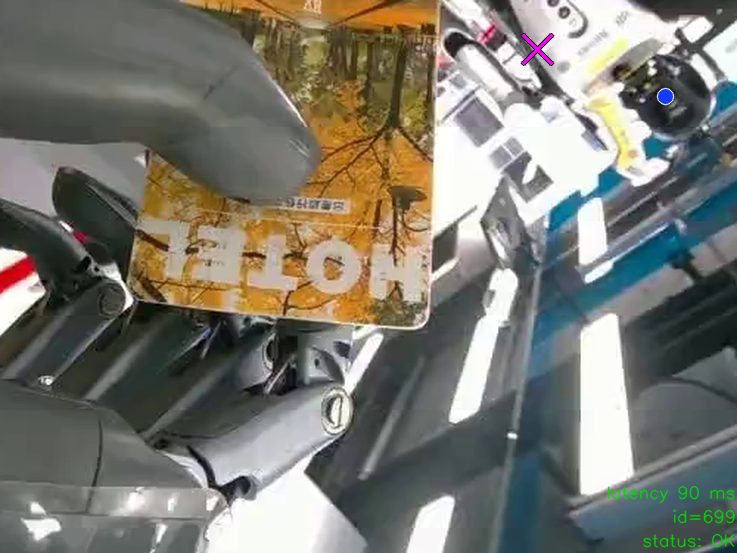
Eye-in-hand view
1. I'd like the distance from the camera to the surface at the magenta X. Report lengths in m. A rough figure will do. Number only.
1.6
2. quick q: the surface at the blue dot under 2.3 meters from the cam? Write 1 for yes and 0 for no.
1
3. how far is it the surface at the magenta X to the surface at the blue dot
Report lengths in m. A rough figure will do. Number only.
0.3
